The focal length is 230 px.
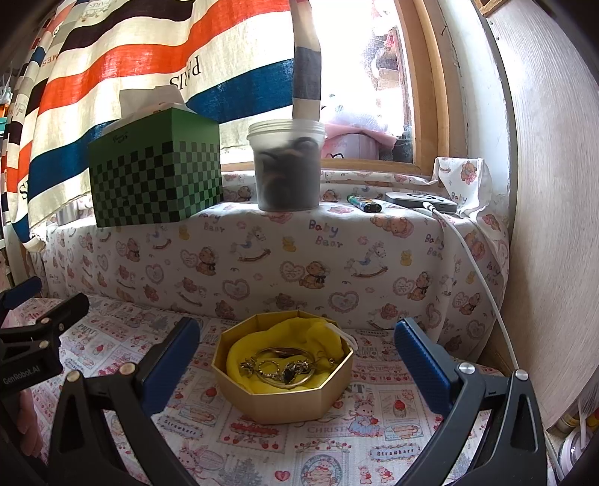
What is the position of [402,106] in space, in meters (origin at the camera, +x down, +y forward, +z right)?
(-0.269, 0.361, 0.201)

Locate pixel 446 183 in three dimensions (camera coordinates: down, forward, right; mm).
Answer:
(-95, 297, 228)

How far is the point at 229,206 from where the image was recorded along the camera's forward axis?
0.940 feet

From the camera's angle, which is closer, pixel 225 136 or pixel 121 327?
pixel 121 327

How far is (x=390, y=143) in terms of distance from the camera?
406mm

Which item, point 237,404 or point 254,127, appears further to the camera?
point 254,127

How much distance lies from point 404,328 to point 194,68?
16.30 inches

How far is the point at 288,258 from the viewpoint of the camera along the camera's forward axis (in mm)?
258

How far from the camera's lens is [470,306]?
0.819ft

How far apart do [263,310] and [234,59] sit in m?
0.34

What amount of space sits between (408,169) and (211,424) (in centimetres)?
44.8

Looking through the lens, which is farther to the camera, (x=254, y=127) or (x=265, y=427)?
(x=254, y=127)

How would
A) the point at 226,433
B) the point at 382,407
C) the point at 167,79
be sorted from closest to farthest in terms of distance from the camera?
the point at 226,433 → the point at 382,407 → the point at 167,79

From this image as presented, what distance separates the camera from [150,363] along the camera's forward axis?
62 mm

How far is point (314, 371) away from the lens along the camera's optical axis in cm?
18.3

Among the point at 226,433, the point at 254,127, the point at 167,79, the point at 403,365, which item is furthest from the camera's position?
the point at 167,79

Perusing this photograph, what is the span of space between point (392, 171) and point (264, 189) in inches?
9.05

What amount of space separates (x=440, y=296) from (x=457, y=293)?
43 mm

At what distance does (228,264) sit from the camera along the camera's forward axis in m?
0.27

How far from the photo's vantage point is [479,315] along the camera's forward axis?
24.7cm

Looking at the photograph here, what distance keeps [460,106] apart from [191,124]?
41.8cm

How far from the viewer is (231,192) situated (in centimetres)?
35.3

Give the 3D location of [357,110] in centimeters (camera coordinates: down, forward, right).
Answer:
(-25.9, 38.5, 11.2)
